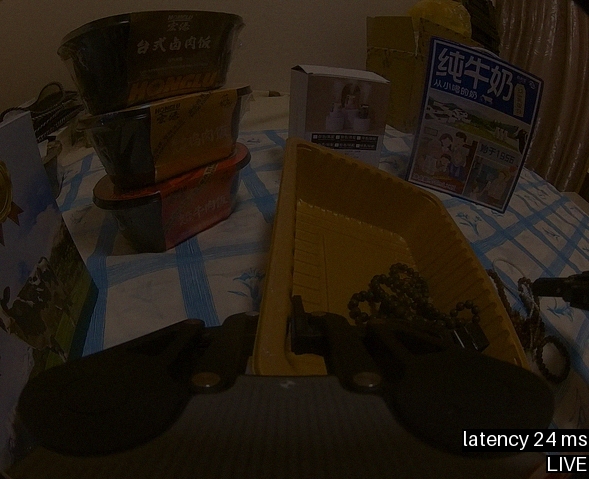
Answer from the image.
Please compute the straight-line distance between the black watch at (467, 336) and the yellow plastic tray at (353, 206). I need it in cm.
That's roughly 20.0 cm.
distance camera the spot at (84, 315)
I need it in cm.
The spot at (84, 315) sits about 20.4 cm away.
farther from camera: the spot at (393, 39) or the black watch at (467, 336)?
The spot at (393, 39) is deeper.
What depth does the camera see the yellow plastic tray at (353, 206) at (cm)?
The yellow plastic tray at (353, 206) sits about 32.1 cm away.
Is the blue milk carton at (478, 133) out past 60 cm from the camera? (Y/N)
N
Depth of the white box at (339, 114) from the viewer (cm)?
That's 37.0 cm.
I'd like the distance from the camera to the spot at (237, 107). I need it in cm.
Maybe 28.6 cm.
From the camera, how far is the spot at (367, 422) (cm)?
4.4 cm from the camera.
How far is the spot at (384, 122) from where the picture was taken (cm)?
38.7 cm from the camera.
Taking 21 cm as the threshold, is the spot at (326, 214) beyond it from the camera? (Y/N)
Y
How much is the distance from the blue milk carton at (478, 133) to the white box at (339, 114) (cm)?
My estimate is 25.9 cm.
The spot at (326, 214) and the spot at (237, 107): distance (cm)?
I get 16.1 cm.
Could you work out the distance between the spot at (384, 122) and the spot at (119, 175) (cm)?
Roughly 37.5 cm.
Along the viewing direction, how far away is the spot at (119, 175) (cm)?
It's about 24.1 cm away.
